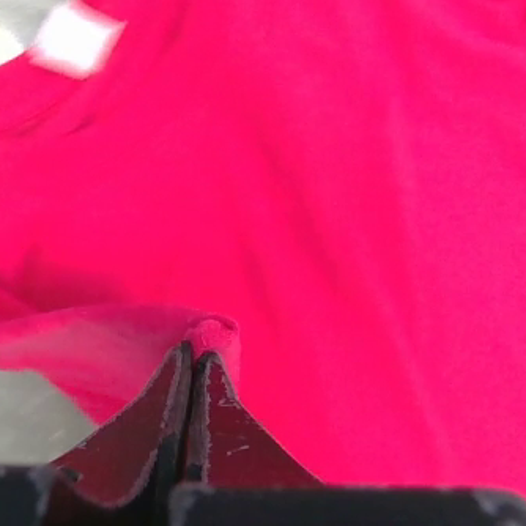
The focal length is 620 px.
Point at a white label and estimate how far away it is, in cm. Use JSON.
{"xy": [76, 38], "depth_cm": 26.5}
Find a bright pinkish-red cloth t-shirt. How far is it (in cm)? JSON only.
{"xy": [331, 164], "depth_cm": 32.9}
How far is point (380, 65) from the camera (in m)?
0.33
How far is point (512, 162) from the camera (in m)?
0.36
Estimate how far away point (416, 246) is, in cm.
35.4
